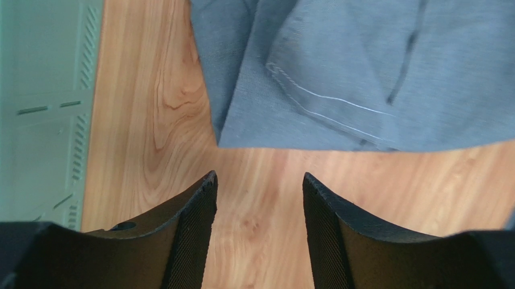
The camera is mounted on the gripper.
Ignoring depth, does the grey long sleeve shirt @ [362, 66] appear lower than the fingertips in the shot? no
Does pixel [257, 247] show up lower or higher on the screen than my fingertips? lower
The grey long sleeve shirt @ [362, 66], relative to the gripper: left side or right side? right
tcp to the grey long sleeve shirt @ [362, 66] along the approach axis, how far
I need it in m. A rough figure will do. 0.09
